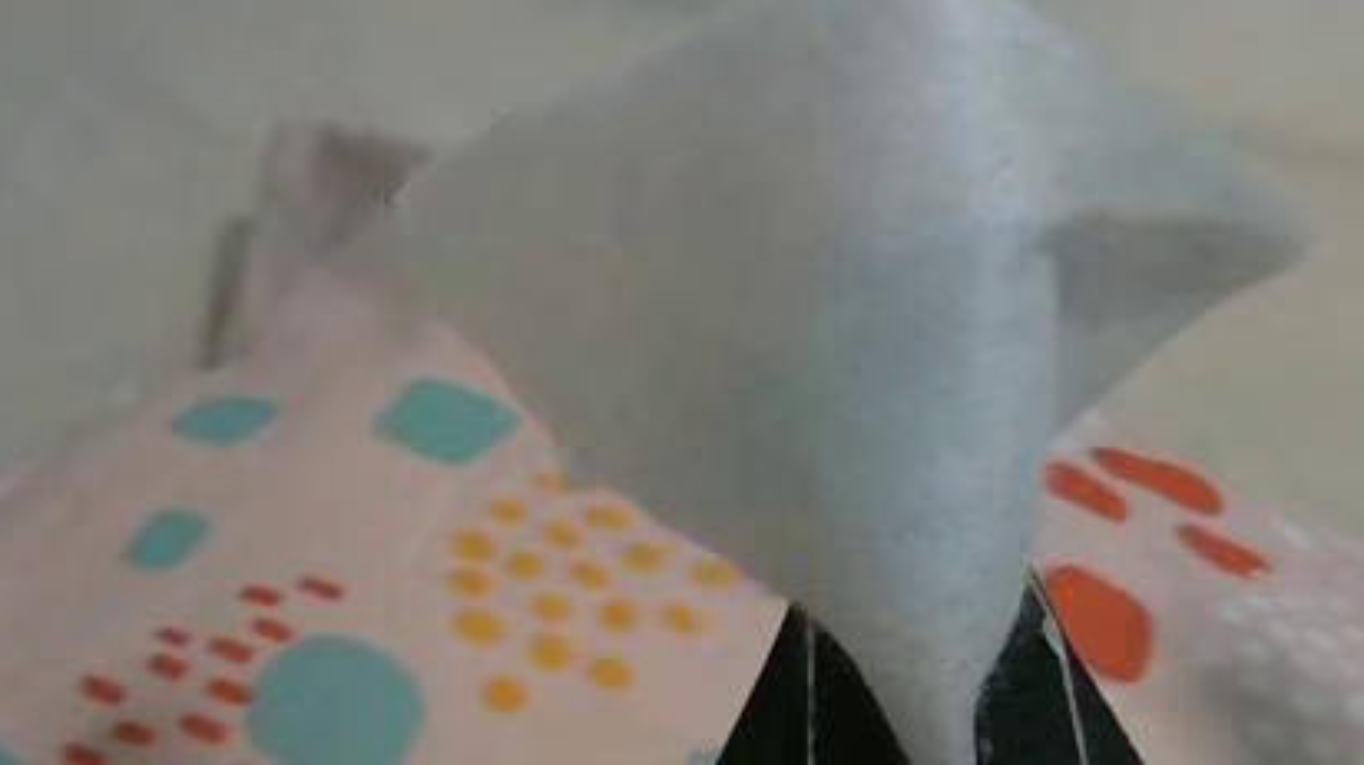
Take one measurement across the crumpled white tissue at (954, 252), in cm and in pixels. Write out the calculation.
Actual span ≈ 4.0 cm
Opposite edges: (676, 528), (1119, 90)
Apparent span = √((1119 - 676)² + (528 - 90)²) = 623 px
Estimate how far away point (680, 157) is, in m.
0.087
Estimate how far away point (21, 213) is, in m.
0.552
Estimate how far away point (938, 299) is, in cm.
7.7
